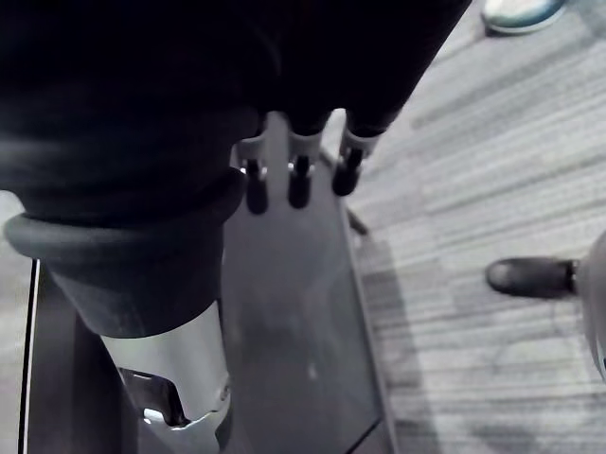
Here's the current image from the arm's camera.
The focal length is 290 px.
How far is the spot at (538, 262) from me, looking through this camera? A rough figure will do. About 49 cm.
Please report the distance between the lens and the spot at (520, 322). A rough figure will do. About 50 cm.
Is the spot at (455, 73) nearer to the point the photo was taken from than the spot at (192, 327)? Nope.
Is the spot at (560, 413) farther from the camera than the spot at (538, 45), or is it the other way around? The spot at (538, 45).
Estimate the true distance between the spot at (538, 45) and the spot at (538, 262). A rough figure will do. About 43 cm.
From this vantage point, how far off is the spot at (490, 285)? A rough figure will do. About 53 cm.
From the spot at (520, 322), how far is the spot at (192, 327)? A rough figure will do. About 61 cm.
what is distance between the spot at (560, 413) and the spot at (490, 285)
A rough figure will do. About 22 cm.
